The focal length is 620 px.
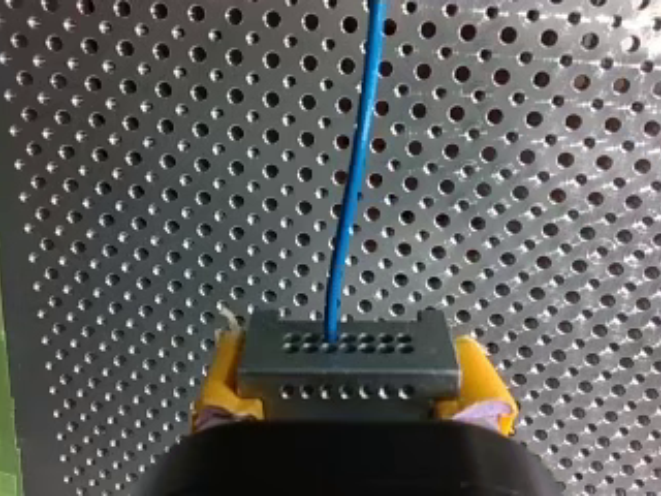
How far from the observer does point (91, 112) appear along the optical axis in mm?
357

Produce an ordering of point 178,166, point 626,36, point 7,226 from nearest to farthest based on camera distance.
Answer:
1. point 626,36
2. point 178,166
3. point 7,226

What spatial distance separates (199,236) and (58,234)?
0.090 meters

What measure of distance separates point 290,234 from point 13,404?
24.6 cm

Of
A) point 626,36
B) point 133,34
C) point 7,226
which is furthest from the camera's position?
point 7,226

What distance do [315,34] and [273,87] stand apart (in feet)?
0.117

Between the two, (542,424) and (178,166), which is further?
(542,424)

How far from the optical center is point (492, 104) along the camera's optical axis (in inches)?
12.96

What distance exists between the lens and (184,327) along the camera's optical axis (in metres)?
0.404

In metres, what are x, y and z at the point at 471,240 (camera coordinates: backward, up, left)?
(-0.359, 0.004, -0.082)

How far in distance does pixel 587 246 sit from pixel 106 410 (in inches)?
13.20

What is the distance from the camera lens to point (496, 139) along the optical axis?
335 millimetres

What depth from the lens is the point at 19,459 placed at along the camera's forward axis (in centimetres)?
46.5

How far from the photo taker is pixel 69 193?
378 millimetres

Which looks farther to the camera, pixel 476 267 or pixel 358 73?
pixel 476 267

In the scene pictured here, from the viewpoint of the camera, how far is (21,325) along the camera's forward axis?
0.419 metres

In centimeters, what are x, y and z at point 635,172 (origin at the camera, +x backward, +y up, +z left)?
(-33.3, 4.0, -16.3)

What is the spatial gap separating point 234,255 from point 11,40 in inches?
6.63

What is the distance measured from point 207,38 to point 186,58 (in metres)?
0.016

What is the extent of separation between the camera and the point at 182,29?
1.101 feet

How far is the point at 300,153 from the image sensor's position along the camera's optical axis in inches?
13.84

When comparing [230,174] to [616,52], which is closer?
[616,52]

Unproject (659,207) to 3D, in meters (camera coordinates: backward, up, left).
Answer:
(-0.339, 0.022, -0.180)
